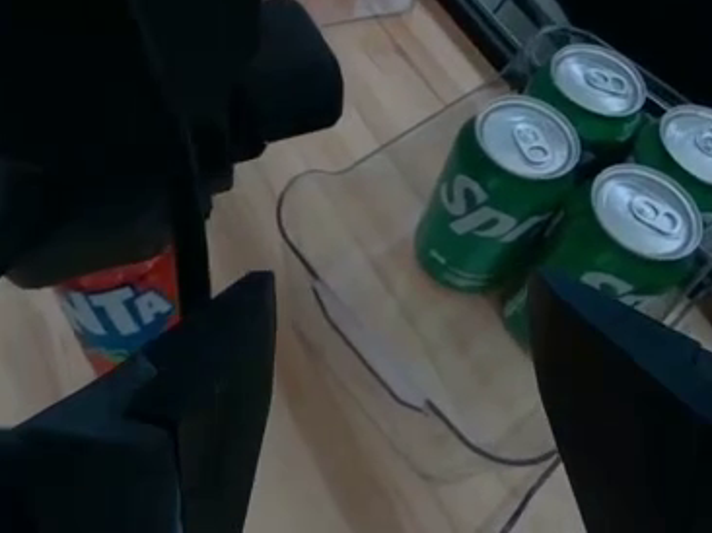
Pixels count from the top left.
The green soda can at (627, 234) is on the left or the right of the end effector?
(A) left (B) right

(B) right

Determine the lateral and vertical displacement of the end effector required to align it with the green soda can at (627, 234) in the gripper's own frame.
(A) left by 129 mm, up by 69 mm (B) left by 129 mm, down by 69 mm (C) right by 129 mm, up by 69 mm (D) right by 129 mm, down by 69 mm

(D) right by 129 mm, down by 69 mm

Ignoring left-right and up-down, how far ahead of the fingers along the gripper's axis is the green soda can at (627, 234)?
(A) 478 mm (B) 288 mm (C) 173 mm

(C) 173 mm

